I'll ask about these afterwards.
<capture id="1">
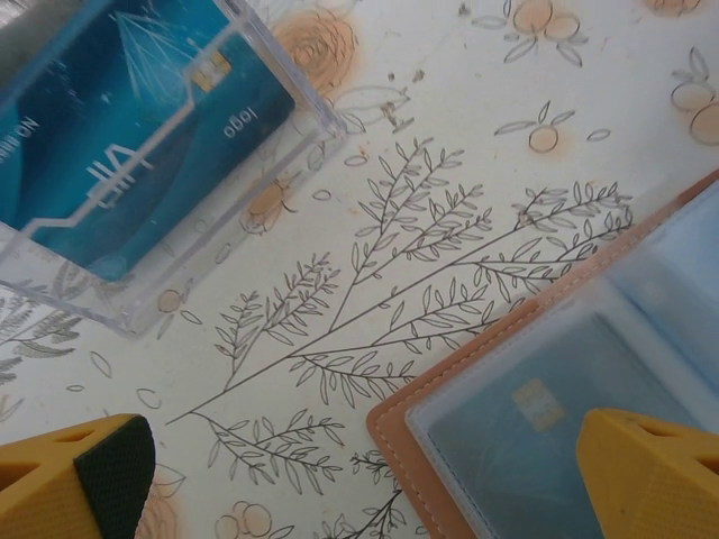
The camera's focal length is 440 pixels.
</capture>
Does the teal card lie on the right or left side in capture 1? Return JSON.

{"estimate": "left"}

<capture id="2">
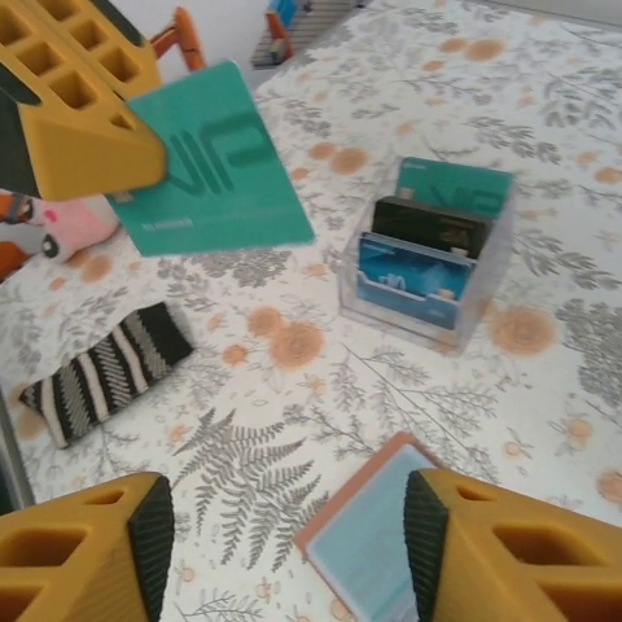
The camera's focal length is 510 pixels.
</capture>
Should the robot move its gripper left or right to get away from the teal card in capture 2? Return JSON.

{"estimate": "right"}

